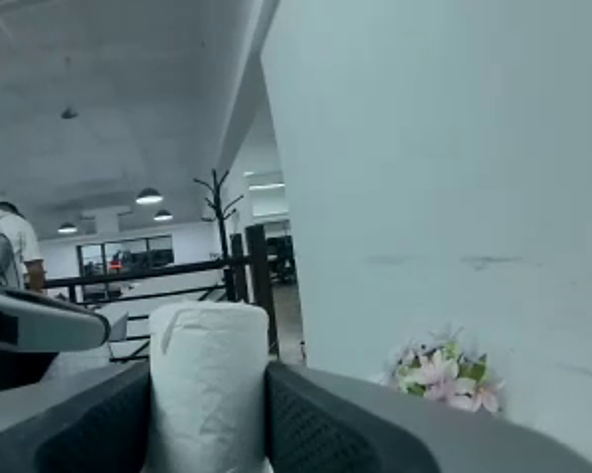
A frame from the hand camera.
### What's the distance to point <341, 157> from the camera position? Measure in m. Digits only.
0.951

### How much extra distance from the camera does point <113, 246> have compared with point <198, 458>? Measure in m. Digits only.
4.492

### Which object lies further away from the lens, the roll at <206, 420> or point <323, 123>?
point <323, 123>

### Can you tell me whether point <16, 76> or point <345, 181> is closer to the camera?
point <345, 181>

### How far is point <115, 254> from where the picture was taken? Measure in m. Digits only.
4.561

